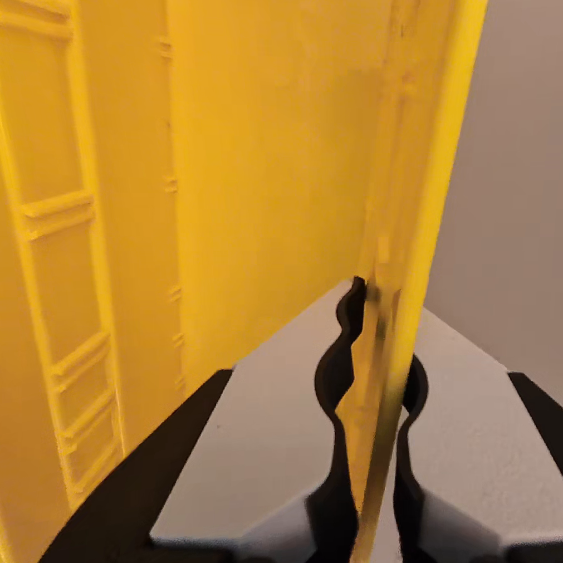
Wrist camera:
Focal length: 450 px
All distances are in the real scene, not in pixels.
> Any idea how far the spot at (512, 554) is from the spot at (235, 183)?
16.1 cm
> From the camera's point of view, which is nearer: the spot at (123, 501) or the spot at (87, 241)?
the spot at (123, 501)
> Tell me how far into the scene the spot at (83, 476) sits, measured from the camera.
16.5 cm
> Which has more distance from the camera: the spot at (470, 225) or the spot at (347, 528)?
the spot at (470, 225)
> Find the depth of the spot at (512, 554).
5.3 cm
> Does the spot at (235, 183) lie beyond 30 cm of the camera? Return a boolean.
false
